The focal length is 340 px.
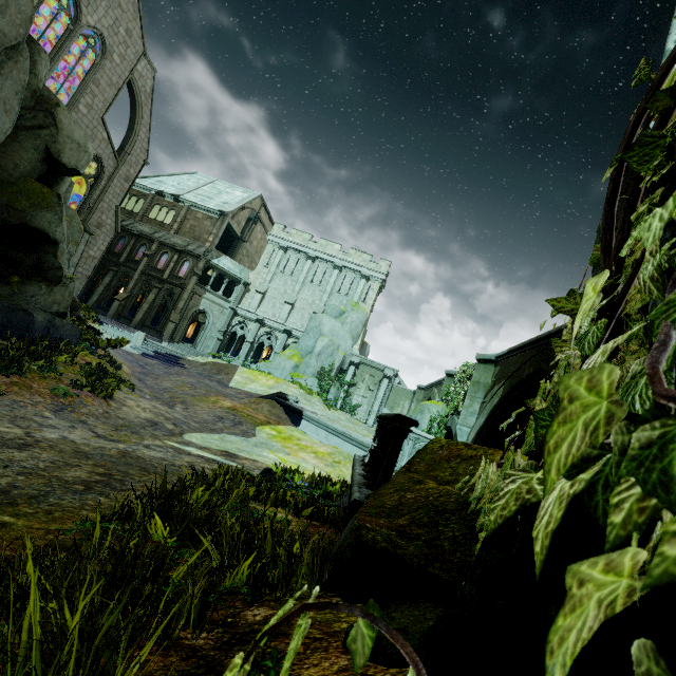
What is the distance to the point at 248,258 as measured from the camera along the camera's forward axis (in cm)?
4353

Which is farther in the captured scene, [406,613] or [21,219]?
[21,219]

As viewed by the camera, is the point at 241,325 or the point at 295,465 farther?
the point at 241,325

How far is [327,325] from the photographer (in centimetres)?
3331

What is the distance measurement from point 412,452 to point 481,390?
7819mm

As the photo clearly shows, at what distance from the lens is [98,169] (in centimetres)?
2617

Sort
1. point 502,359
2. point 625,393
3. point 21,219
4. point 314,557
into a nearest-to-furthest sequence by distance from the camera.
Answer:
1. point 625,393
2. point 314,557
3. point 21,219
4. point 502,359

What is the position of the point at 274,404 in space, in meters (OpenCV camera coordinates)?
(-3.23, 3.33, 17.06)

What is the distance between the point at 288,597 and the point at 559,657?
1963 millimetres

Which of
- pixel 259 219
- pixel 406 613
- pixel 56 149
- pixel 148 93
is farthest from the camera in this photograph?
pixel 259 219

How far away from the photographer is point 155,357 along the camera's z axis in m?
22.9

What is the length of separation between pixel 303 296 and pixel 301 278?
2.03m

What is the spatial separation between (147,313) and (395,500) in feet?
115

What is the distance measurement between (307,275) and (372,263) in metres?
7.09

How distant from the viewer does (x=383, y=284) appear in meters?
38.6

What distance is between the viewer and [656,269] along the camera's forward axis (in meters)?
0.86

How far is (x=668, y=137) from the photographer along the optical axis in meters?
1.65

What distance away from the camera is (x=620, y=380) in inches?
55.5

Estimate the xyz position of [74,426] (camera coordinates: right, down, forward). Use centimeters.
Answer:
(-505, 169, 648)

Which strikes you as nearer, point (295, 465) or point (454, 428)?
point (295, 465)

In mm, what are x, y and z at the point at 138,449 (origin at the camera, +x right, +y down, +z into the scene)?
(-3686, 2063, 6258)

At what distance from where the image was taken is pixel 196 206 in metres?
36.2

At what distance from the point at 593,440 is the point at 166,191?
44104 mm
